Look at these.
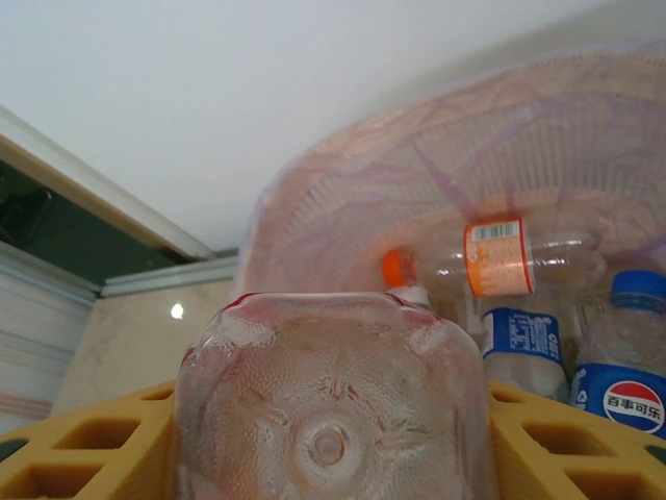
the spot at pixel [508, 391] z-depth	8.3 cm
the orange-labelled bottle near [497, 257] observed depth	29.2 cm
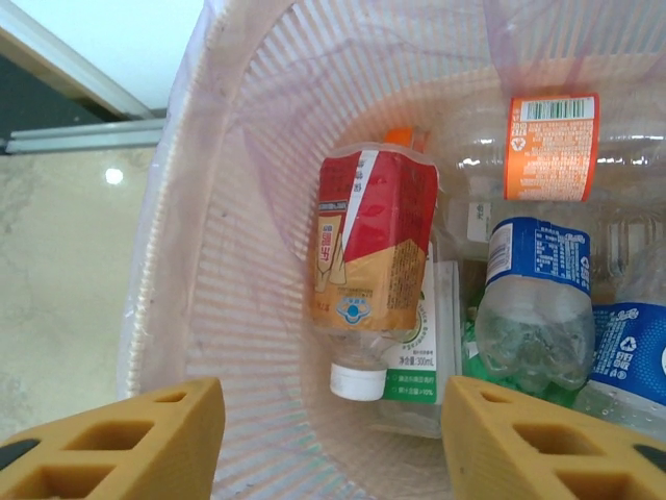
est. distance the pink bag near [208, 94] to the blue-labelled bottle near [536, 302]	19.0 cm
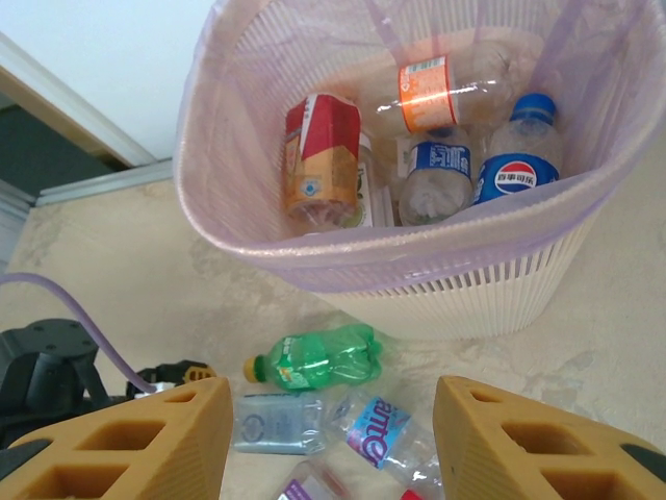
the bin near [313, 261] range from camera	19.2 cm
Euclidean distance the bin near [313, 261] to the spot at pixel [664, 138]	46.3 cm
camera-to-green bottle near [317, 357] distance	42.7 cm
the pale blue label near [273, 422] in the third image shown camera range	41.7 cm
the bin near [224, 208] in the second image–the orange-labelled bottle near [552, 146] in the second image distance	16.6 cm
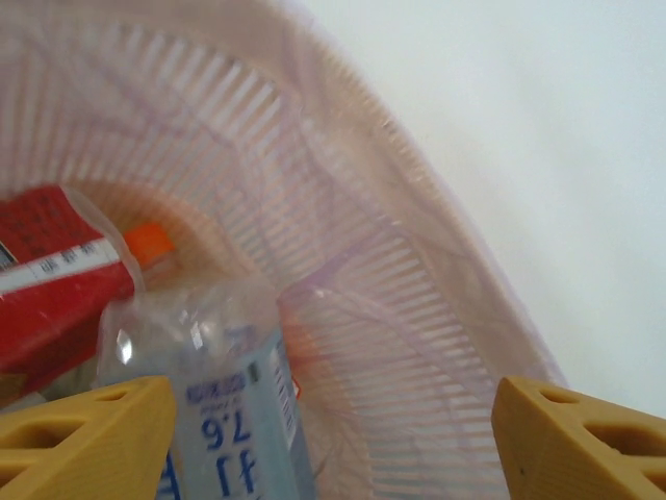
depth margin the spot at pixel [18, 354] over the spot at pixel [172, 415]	3.1 cm
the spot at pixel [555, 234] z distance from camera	30.0 cm
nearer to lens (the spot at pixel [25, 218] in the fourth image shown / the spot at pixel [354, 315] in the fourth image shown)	the spot at pixel [25, 218] in the fourth image shown
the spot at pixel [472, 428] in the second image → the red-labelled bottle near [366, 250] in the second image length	13.4 cm
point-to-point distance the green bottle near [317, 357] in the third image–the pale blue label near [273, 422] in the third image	7.9 cm
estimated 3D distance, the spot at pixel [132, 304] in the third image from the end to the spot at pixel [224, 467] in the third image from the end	6.4 cm
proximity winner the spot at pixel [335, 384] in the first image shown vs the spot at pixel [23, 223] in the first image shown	the spot at pixel [335, 384] in the first image shown
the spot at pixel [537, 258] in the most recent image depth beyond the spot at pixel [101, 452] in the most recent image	24.8 cm
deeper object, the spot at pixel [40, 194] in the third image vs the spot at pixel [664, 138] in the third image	the spot at pixel [40, 194] in the third image
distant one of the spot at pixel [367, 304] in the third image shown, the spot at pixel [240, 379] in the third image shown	the spot at pixel [240, 379] in the third image shown
